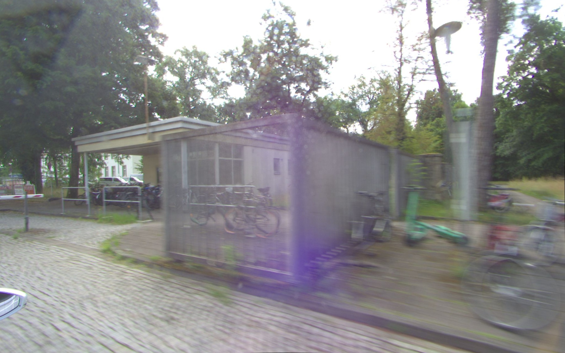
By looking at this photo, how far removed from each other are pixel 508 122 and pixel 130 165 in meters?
65.2

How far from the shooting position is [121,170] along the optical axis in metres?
61.9

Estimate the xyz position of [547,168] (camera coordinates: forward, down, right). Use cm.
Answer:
(3696, -162, 3389)

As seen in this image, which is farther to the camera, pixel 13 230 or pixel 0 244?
pixel 13 230

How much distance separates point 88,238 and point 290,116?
6.71 m

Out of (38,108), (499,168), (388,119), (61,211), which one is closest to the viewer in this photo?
(61,211)

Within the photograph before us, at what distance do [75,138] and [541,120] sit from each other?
46070 mm

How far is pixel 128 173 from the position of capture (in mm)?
60500

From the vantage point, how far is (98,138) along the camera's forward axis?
15.7 meters

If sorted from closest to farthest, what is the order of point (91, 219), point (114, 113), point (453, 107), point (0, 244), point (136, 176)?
point (453, 107) → point (0, 244) → point (91, 219) → point (114, 113) → point (136, 176)

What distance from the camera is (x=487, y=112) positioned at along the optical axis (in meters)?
8.68

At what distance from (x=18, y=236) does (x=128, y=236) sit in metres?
3.70

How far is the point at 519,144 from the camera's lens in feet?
131

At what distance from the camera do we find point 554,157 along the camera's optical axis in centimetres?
3407

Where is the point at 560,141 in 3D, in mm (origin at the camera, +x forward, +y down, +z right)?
(32607, -4383, 31372)

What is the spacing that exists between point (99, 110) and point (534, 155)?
46.7 meters

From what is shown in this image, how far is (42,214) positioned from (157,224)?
863 centimetres

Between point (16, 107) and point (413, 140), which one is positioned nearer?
point (16, 107)

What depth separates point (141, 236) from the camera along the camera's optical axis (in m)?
7.09

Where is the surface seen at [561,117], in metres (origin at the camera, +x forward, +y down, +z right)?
(36.71, -7.89, 35.38)

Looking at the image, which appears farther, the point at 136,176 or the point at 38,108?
the point at 136,176

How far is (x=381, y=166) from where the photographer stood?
7.40 m

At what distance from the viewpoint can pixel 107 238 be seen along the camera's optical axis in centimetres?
730
